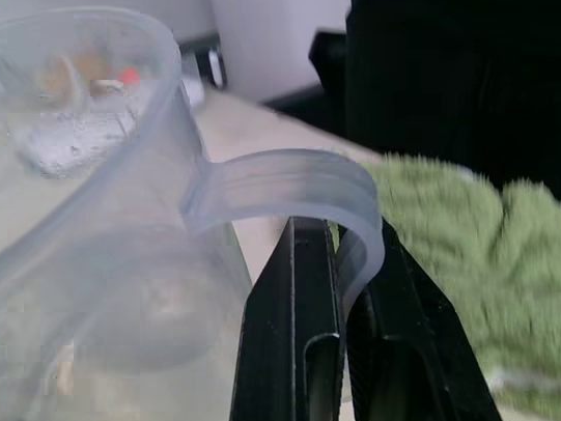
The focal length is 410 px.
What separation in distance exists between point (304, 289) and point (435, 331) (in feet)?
0.07

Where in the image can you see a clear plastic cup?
[76, 206]

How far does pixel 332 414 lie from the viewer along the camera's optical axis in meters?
0.06

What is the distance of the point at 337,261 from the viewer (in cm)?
7.1

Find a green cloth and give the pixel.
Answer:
(460, 257)

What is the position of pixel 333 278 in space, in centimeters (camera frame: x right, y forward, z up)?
(0.8, 6.6, -1.1)

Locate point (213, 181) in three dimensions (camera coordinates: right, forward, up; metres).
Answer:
(-0.013, 0.081, 0.006)

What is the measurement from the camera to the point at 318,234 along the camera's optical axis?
7.2 cm

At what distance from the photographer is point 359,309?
0.07 metres

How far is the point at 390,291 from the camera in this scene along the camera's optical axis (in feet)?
0.21

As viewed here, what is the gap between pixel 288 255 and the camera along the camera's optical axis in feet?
0.23

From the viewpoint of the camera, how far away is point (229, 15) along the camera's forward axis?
2.713ft

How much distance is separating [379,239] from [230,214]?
0.03 metres

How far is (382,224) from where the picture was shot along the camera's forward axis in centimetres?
7.5
